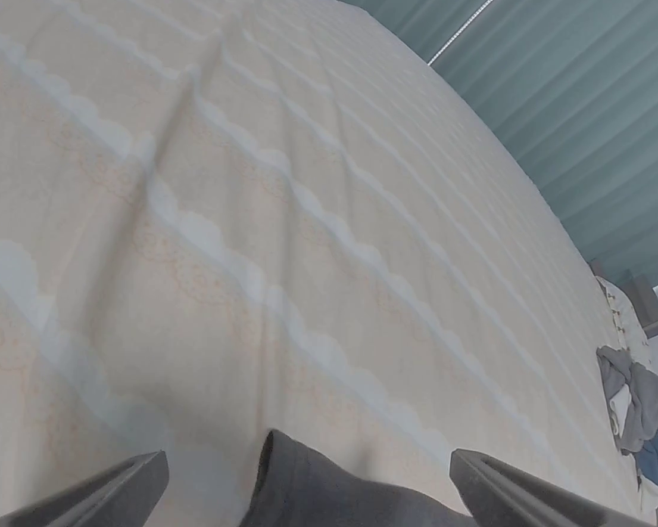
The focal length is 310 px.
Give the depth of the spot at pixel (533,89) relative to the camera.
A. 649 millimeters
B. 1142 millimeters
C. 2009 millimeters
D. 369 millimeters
B

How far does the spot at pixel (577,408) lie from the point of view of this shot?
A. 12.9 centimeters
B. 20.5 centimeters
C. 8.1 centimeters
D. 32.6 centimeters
D

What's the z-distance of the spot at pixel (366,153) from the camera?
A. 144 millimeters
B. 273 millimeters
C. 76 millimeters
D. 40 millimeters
B

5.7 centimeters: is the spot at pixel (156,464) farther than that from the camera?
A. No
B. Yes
B

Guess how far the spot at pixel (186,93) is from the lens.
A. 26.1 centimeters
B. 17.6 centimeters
B

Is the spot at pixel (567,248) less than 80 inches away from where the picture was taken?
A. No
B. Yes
B

